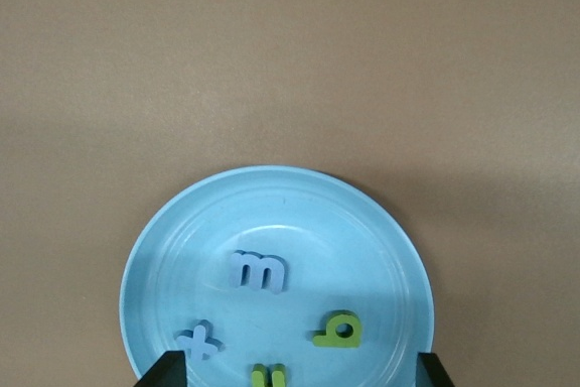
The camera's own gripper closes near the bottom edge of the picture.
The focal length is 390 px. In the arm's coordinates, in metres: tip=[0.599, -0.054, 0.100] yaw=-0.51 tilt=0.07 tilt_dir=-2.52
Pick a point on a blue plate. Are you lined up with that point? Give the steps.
Blue plate: pixel (334, 254)
Going straight down, the gripper lands at: (314, 295)
Gap right in the image ≈ 0.013 m
Gap up in the image ≈ 0.029 m
Image right, in the arm's axes = (cos(yaw), sin(yaw)) = (cos(-0.51), sin(-0.51)) = (0.873, -0.488)
Image up, in the arm's axes = (-sin(yaw), cos(yaw)) = (0.488, 0.873)
Move = gap right · image right + gap up · image up = 0.013 · (0.873, -0.488) + 0.029 · (0.488, 0.873) = (0.026, 0.019) m
Goal = tip + move = (0.599, -0.054) + (0.026, 0.019) = (0.625, -0.035) m
Length of the move = √(0.026² + 0.019²) = 0.032 m
Lined up (within 0.02 m)? 0.032 ≥ 0.02, so no
